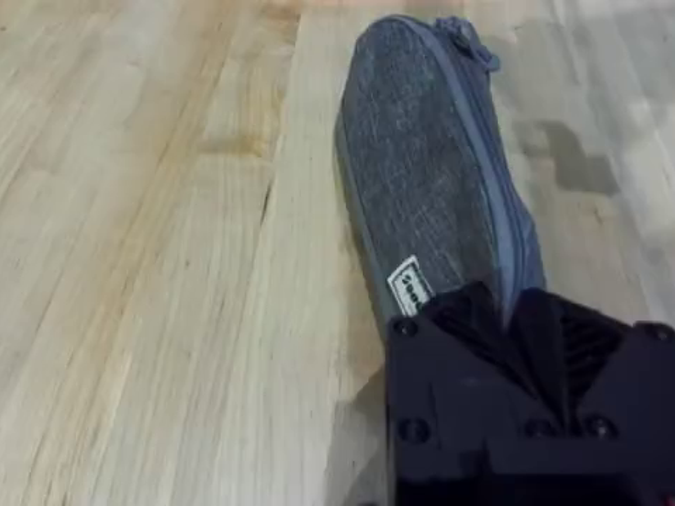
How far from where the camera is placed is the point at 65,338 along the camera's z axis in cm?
24.9

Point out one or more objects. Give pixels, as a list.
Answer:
- bag (431, 183)

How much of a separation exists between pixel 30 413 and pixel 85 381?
0.023 meters

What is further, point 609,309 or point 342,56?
point 342,56

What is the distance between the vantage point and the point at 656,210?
0.330 metres

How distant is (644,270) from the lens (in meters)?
0.301

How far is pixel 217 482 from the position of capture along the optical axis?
0.719 ft

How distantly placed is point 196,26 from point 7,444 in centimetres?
30.1

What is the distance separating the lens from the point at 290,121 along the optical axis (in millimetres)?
343

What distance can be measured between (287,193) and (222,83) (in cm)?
10.5

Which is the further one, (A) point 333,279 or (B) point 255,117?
(B) point 255,117

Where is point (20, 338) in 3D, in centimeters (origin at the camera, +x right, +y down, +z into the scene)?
(-14.6, 3.9, 24.8)

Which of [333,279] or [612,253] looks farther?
[612,253]

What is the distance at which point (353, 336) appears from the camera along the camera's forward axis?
26.1 centimetres

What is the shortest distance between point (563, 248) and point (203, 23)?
0.304 m

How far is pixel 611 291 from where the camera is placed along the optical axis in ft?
0.952

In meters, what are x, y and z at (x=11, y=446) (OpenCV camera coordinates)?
(-0.134, 0.080, 0.222)

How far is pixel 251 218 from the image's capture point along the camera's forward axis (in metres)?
0.296
